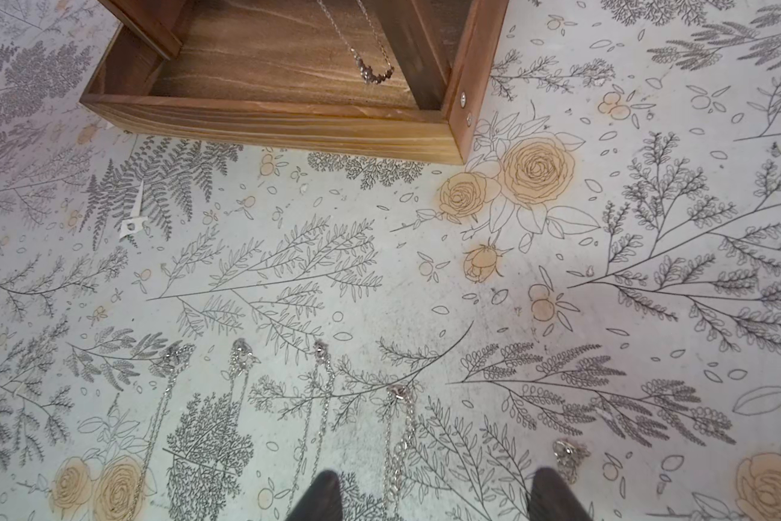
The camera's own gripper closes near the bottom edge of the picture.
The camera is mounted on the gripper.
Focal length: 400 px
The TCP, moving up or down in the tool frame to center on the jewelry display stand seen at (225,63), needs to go 3.2 inches up.
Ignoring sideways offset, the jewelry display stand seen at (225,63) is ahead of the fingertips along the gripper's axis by 10.8 inches.
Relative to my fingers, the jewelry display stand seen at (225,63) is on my left.
